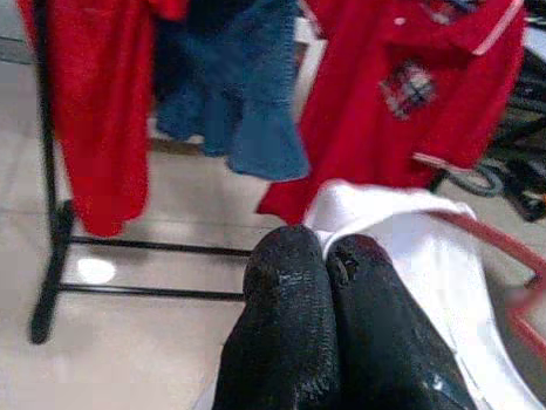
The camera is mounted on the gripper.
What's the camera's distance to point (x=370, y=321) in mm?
66 millimetres
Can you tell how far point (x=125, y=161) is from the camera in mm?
742 millimetres
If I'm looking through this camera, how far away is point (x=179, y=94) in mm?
769 millimetres
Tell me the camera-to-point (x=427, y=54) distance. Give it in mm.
751 millimetres
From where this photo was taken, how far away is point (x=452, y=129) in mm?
759 millimetres
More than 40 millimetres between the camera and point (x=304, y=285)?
yes
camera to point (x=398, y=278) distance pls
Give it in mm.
75 millimetres
